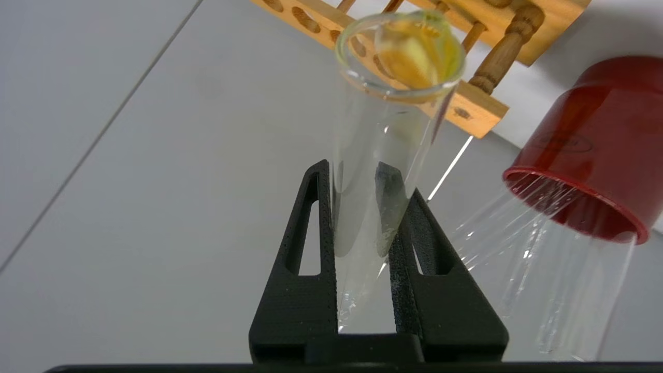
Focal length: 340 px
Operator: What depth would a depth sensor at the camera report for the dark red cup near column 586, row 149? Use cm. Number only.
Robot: 18.0
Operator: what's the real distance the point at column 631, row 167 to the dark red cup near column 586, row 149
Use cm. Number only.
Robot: 2.1
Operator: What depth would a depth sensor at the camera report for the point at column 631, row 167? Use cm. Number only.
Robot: 17.2
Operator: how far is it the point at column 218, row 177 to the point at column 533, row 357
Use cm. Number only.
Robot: 41.9
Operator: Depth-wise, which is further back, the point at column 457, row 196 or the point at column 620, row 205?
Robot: point at column 457, row 196
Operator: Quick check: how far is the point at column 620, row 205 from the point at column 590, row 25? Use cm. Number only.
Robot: 10.6
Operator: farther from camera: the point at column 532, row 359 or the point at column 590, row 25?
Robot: point at column 532, row 359
